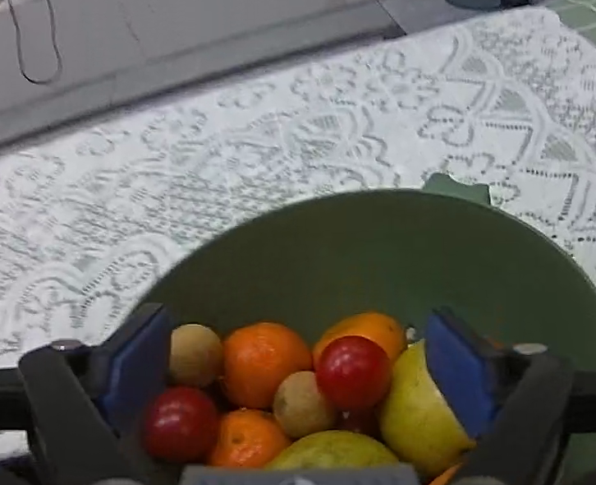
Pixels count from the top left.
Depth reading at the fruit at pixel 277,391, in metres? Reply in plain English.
Looking through the camera, the fruit at pixel 277,391 is about 0.259 metres away.
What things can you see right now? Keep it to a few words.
Green container, assorted fruit, lace tablecloth, dark cord, gripper fingers
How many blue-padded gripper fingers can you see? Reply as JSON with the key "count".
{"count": 2}
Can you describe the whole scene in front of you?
My gripper's two blue-padded fingers are reaching over a large dark green container holding assorted fruit in red, orange, tan and yellow-green. The container sits on a white lace-patterned tablecloth. Behind the cloth is a grey surface with a thin dark cord on it.
